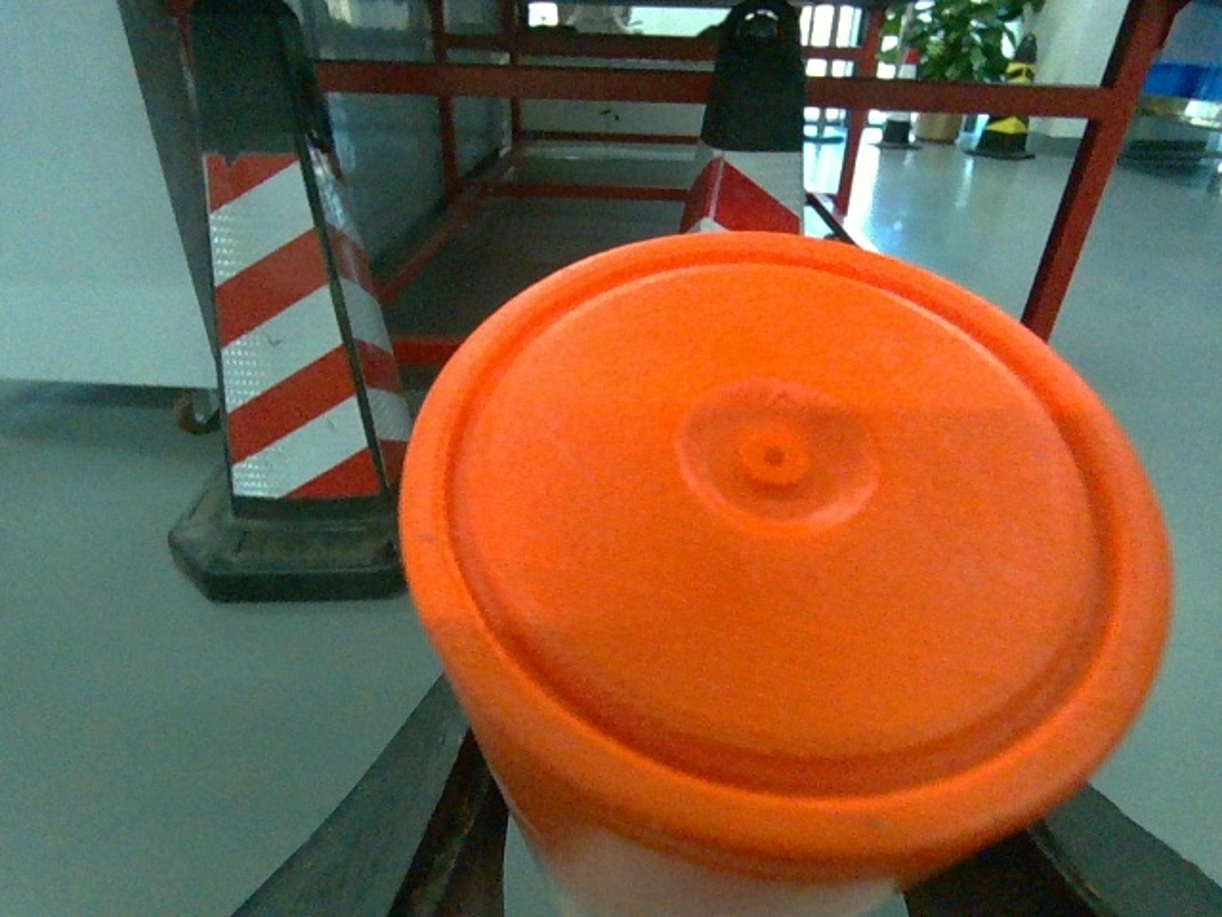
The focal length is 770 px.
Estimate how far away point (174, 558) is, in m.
0.971
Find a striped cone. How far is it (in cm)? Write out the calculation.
Position in the image: (749, 180)
Opposite edges: (705, 116), (802, 116)
Size in pixels = 802 - 705 = 97 px
Actual size: about 10.9 cm
Distance from the camera = focal length * actual size / size in pixels = 770 * 10.9 / 97 = 86.5 cm
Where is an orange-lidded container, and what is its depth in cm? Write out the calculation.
Position in the image: (787, 553)
Opposite edges: (634, 245), (938, 866)
Size in pixels = sqrt((938 - 634)^2 + (866 - 245)^2) = 691 px
Actual size: about 6.1 cm
Distance from the camera = focal length * actual size / size in pixels = 770 * 6.1 / 691 = 6.8 cm
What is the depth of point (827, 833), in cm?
6.7
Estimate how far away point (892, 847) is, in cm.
6.7
